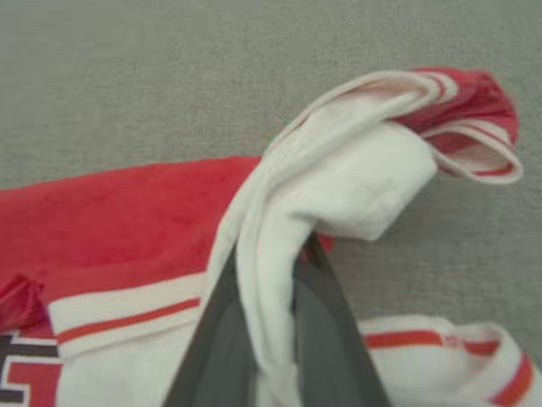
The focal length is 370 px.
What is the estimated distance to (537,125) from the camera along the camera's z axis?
171 mm

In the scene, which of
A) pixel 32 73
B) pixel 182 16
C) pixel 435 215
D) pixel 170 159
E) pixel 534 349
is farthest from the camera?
pixel 182 16

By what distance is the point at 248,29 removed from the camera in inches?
9.26

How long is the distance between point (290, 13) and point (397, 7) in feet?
0.227

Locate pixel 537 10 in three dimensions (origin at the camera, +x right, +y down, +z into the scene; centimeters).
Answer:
(16.5, -11.9, 22.4)

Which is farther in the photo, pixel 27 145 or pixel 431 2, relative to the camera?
pixel 431 2

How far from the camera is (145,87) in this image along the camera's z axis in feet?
0.685

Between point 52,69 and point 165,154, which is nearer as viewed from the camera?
point 165,154

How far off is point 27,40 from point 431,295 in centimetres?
30.4

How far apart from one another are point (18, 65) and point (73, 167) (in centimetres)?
11.9

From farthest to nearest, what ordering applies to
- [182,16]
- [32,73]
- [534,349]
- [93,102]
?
[182,16] → [32,73] → [93,102] → [534,349]

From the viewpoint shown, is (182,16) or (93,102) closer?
(93,102)

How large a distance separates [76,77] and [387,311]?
0.707 feet

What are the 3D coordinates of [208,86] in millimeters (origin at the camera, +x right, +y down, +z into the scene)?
(-35, -65, 204)

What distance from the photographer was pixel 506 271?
137 millimetres

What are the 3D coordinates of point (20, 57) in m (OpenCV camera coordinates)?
(-0.172, -0.100, 0.243)

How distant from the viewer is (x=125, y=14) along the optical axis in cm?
26.4

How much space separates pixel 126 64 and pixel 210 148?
97 mm

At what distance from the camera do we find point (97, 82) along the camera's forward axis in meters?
0.216

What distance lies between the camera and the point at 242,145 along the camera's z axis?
17.7cm

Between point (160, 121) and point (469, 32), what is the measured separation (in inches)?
7.28

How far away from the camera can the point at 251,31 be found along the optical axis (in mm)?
234

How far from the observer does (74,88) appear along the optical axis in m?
0.214
